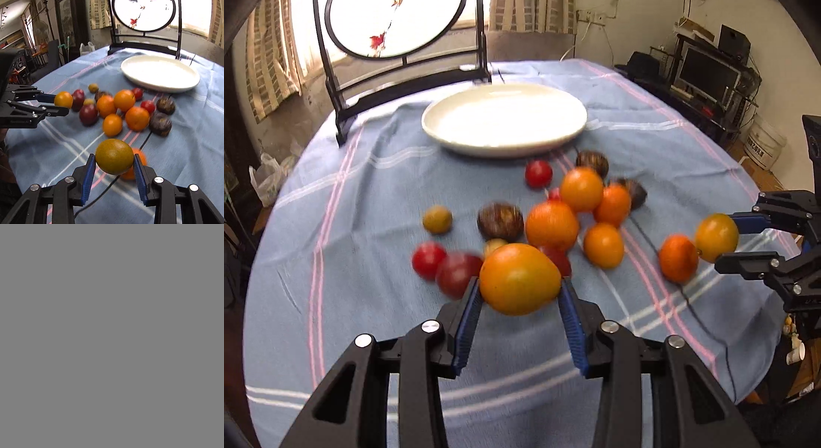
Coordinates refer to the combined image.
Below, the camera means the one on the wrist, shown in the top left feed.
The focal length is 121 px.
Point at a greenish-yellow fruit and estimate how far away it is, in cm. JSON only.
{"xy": [115, 157], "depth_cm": 10.3}
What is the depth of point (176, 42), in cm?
37.3
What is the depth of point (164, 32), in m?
0.842
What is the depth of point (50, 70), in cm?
161.4
